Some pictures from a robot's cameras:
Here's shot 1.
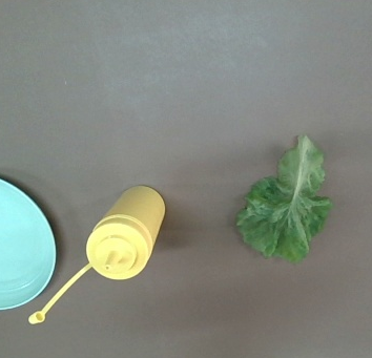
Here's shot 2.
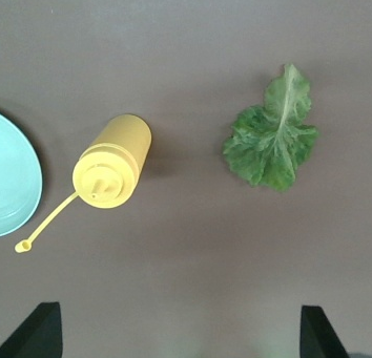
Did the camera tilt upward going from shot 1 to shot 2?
no
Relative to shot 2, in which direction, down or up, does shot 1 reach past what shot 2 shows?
up
